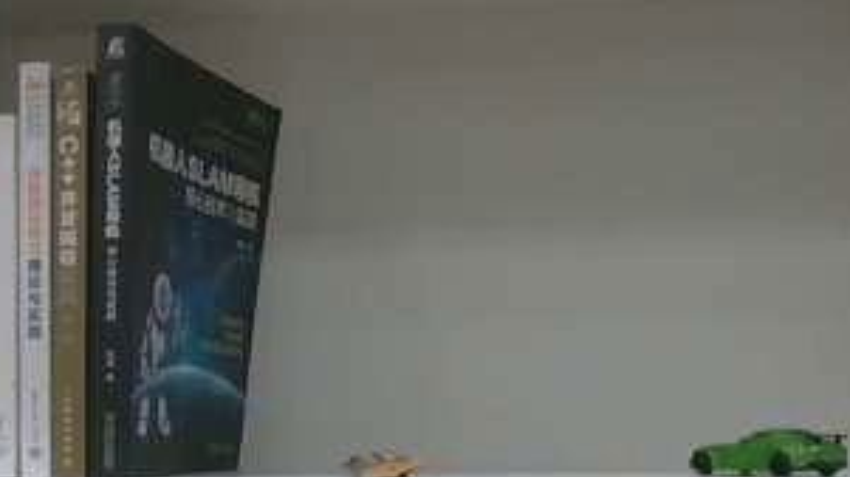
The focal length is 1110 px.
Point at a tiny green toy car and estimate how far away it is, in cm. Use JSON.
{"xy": [766, 450], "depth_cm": 56.1}
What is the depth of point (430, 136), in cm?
77.7
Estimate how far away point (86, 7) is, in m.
0.775
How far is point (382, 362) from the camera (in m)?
0.777
